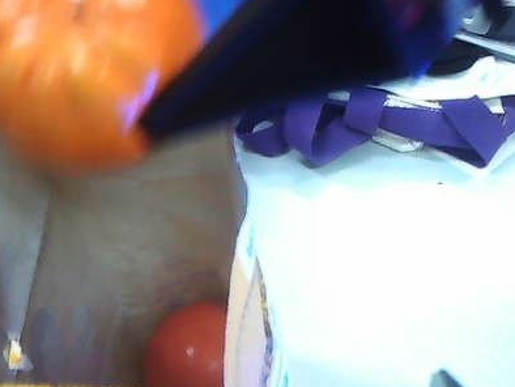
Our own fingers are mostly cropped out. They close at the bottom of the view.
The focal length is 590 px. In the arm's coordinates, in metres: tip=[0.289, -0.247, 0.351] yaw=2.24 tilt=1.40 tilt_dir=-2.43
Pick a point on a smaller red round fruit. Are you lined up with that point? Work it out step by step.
Smaller red round fruit: pixel (188, 348)
Where the gripper would land, going straight down: below the image
Error right in the image ~ -0.094 m
Error up in the image ~ 0.149 m
Image right, in the arm's axes = (cos(yaw), sin(yaw)) = (cos(2.24), sin(2.24)) = (-0.620, 0.784)
Image up, in the arm's axes = (-sin(yaw), cos(yaw)) = (-0.784, -0.620)
Move = error right * image right + error up * image up = -0.094 * (-0.620, 0.784) + 0.149 * (-0.784, -0.620) = (-0.059, -0.166) m
Goal = tip + move = (0.289, -0.247) + (-0.059, -0.166) = (0.230, -0.413) m
Length of the move = sqrt((-0.059)**2 + (-0.166)**2) = 0.176 m
Lined up (within 0.02 m)? 0.176 >= 0.02, so no
